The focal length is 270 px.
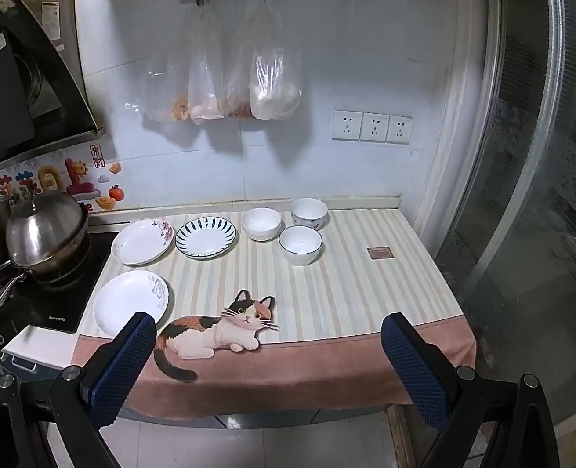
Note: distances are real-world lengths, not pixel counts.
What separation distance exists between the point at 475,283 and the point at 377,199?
0.430m

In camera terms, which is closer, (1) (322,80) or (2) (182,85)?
(2) (182,85)

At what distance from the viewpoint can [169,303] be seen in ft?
1.899

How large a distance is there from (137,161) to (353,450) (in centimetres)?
137.9

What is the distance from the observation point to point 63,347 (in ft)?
1.414

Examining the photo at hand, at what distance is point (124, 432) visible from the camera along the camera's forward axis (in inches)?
32.07

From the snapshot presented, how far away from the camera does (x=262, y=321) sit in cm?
56.1

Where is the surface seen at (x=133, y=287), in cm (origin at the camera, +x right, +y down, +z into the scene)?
(-39.5, 13.9, 60.3)

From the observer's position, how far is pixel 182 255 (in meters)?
0.709

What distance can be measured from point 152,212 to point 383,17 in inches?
36.23

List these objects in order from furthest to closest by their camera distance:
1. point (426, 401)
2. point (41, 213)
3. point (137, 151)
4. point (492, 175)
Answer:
point (137, 151) > point (492, 175) > point (41, 213) > point (426, 401)

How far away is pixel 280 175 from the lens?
801mm

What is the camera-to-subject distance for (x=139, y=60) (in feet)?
1.667

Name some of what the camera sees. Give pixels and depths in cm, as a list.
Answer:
- grey-flower plate (133, 301): 57.2 cm

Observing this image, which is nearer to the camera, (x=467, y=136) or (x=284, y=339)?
(x=284, y=339)

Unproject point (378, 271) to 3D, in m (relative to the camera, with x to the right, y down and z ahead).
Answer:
(0.239, 0.099, 0.683)

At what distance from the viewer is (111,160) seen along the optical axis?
680 millimetres

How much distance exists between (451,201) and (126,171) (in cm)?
100.5
